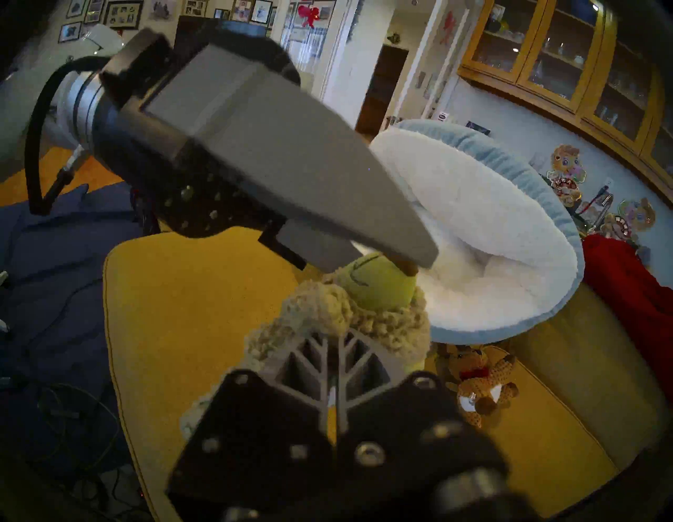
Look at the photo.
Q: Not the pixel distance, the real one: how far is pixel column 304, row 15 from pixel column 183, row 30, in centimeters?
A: Approximately 194.9 cm.
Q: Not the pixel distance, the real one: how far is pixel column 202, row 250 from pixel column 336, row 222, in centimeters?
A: Approximately 52.3 cm.
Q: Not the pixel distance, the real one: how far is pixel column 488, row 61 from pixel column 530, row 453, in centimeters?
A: Approximately 210.0 cm.
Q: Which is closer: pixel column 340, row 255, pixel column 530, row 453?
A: Pixel column 340, row 255.
